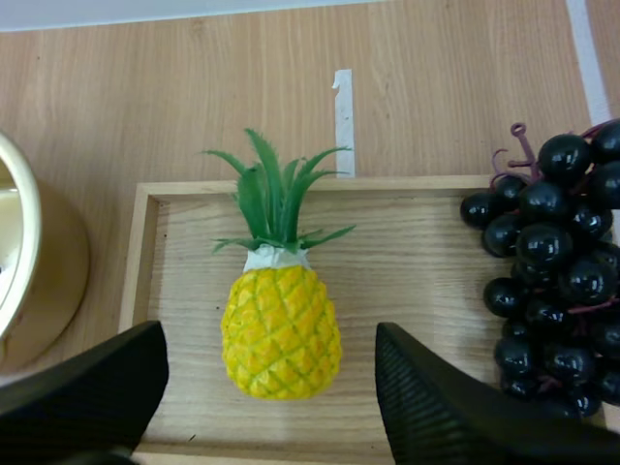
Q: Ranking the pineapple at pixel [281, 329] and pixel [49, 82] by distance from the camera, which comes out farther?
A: Pixel [49, 82].
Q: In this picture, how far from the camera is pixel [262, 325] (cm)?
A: It's 16.4 cm away.
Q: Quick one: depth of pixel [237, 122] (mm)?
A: It's 264 mm away.
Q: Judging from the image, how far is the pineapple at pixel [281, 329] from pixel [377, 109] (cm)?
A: Around 16.7 cm.
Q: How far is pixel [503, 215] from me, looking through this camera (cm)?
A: 18.6 cm.
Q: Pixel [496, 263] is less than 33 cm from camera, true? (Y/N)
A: Y
